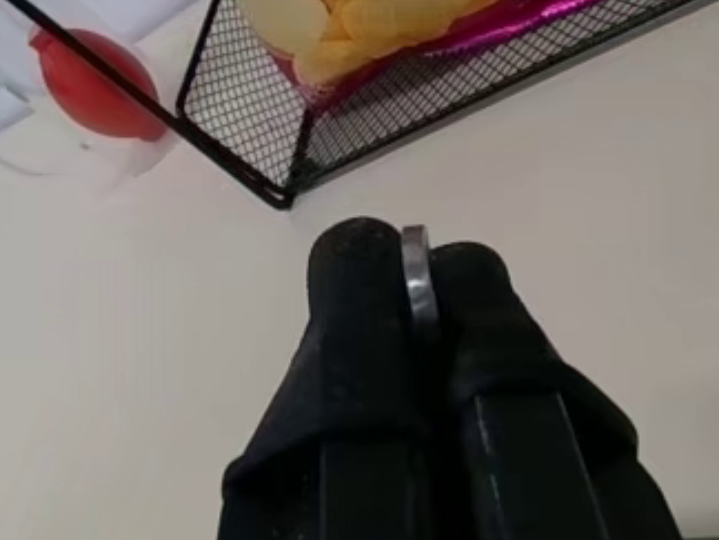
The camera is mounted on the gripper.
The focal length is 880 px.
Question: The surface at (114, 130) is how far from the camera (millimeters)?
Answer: 485

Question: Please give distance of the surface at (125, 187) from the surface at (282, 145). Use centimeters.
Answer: 16.0

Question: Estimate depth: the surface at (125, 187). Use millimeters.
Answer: 517

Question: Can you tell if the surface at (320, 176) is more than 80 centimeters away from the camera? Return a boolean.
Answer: false

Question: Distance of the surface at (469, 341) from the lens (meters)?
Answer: 0.076

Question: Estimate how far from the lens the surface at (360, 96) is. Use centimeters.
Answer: 37.1

